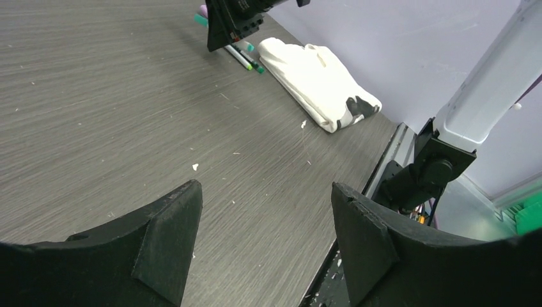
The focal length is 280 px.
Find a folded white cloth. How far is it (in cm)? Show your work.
Position in the image: (316, 80)
Edges: (276, 38), (357, 122)
Apparent span = √((357 - 276)² + (122 - 38)²) = 117 px
Actual span ≈ 24.4 cm
Distance from the camera = focal length × actual span / apparent span = 280 × 24.4 / 117 = 58.4 cm
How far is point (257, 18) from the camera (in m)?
0.440
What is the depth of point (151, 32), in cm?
45.2
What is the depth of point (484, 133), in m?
0.346
